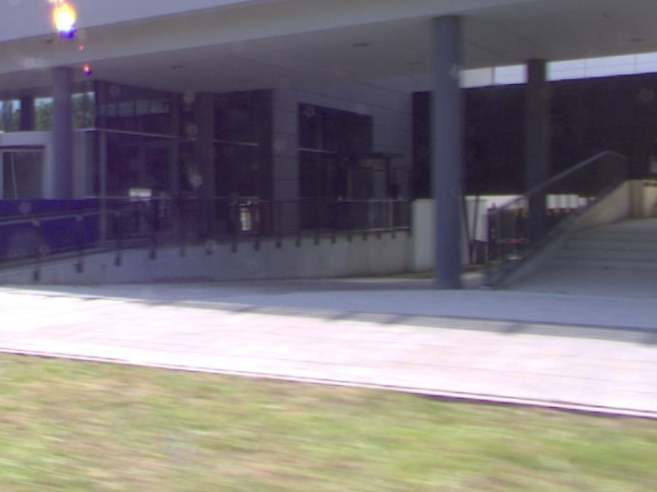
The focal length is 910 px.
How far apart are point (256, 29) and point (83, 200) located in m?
5.21

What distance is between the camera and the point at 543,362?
7.98 meters

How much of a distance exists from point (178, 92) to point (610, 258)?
1110 cm

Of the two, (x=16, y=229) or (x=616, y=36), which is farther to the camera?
(x=616, y=36)

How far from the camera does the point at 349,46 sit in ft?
57.9

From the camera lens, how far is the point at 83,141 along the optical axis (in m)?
20.9

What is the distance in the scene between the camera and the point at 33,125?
23.6 meters

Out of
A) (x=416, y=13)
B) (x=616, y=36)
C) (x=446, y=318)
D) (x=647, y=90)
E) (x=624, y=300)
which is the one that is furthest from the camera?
(x=647, y=90)

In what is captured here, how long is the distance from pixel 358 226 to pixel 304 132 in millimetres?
4465

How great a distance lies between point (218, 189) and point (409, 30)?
1165 centimetres

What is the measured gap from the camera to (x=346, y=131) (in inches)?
1292

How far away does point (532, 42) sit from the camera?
18.2 meters

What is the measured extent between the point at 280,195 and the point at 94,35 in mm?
9326

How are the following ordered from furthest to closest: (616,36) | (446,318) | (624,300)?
(616,36), (624,300), (446,318)

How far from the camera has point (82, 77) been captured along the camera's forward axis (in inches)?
796

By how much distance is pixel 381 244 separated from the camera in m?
29.8

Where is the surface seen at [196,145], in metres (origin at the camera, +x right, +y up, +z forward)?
(-3.60, 2.63, 24.61)

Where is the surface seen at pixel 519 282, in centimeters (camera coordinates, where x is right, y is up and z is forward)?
(296, -56, 1576)

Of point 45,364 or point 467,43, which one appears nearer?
point 45,364

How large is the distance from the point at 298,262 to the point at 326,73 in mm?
5488

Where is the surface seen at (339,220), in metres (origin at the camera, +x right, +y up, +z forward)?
(0.26, 0.84, 31.46)

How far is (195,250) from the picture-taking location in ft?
65.8

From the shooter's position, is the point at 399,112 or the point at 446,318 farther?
the point at 399,112
